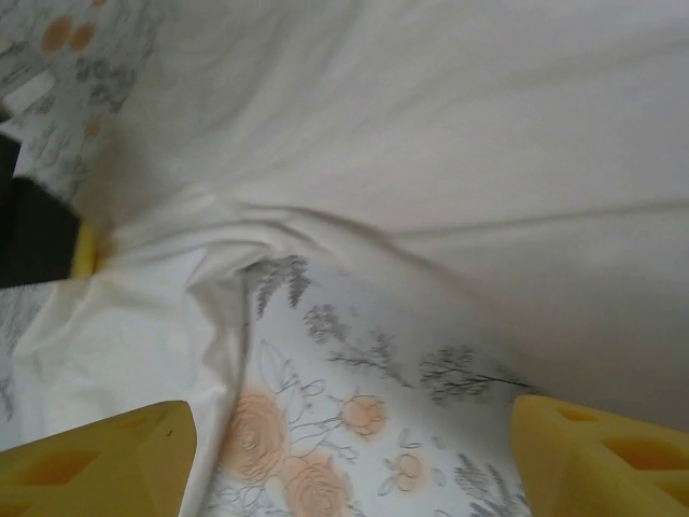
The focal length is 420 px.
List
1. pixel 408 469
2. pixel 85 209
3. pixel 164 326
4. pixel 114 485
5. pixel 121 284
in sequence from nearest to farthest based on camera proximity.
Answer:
pixel 114 485
pixel 408 469
pixel 164 326
pixel 121 284
pixel 85 209

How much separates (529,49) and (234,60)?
6.88 inches

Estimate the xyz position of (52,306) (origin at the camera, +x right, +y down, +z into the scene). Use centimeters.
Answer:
(-19.1, 3.1, 26.9)

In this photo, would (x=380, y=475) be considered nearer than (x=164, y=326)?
Yes

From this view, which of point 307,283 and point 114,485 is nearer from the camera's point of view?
point 114,485

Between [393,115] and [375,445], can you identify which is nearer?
[375,445]

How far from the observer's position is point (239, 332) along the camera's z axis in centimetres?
20.9

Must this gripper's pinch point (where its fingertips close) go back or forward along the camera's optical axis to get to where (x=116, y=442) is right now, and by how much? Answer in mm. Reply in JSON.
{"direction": "back", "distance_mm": 22}

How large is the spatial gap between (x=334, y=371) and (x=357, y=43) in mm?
174

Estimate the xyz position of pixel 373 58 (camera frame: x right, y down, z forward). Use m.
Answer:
(0.014, -0.107, 0.224)

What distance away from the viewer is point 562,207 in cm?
16.7

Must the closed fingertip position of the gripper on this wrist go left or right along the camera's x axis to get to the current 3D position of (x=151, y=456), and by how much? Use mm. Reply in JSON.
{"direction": "left", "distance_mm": 37}

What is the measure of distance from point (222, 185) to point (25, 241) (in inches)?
3.90

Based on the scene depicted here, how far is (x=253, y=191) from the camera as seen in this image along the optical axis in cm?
23.0

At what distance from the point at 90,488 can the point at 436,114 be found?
191 millimetres

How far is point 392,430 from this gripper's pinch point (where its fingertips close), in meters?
0.085

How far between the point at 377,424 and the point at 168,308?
0.132 m

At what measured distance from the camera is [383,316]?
183 mm

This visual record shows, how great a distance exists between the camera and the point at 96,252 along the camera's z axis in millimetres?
264

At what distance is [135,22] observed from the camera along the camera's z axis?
0.322 metres

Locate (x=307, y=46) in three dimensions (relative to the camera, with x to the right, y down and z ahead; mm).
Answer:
(-24, -123, 244)

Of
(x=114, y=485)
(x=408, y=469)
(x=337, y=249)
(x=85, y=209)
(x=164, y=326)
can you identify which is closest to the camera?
(x=114, y=485)

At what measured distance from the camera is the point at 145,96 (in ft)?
0.953

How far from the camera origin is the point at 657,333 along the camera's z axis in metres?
0.144

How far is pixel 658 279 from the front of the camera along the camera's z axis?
0.148m

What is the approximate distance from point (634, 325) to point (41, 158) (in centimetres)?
39.2

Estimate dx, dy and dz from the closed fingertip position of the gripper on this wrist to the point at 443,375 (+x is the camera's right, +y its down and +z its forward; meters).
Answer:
(0.037, 0.011, 0.074)
